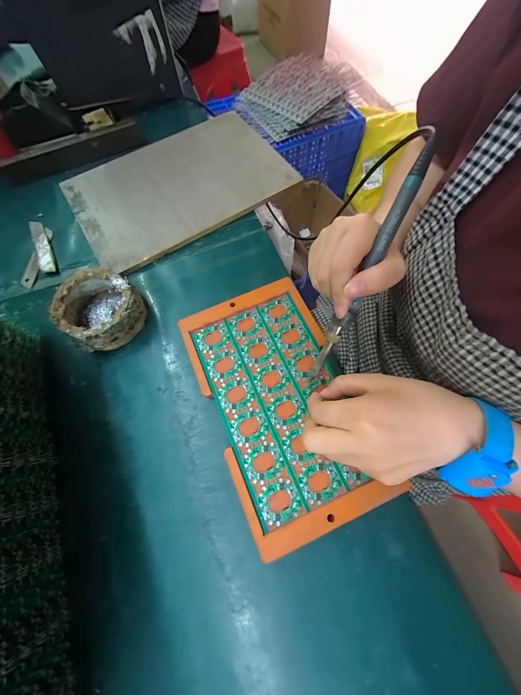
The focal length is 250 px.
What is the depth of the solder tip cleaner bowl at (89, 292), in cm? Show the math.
Endpoints: (63, 281), (129, 342)
Actual span ≈ 10.1 cm
Apparent span = √((129 − 63)² + (342 − 281)²) = 90 px
Depth = focal length × actual span / apparent span = 250 × 10.1 / 90 = 28.1 cm
